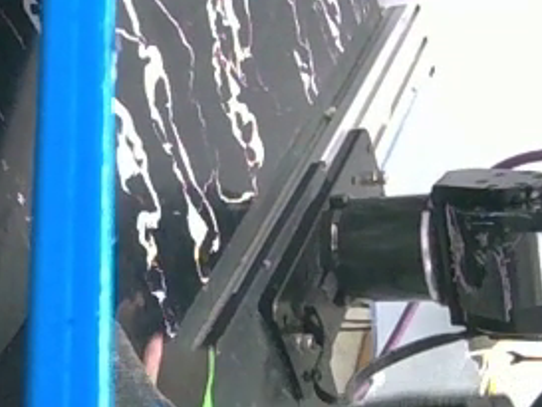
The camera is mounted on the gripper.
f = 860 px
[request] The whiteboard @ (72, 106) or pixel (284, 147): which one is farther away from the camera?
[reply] The more distant is pixel (284, 147).
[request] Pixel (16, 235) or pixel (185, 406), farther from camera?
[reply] pixel (185, 406)
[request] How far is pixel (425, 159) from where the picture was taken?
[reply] The camera is 768 millimetres from pixel (425, 159).
